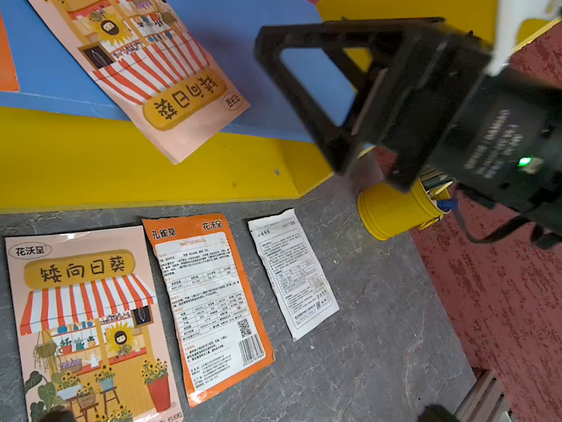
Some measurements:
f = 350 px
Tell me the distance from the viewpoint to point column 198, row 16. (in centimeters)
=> Approx. 30.3 cm.
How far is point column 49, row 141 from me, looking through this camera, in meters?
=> Approx. 0.304 m.
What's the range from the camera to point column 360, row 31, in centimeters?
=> Approx. 15.4 cm.
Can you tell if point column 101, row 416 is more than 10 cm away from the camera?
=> Yes.
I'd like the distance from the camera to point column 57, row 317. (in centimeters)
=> Approx. 26.1 cm.
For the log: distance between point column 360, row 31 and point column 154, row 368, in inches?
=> Approx. 11.2 in.
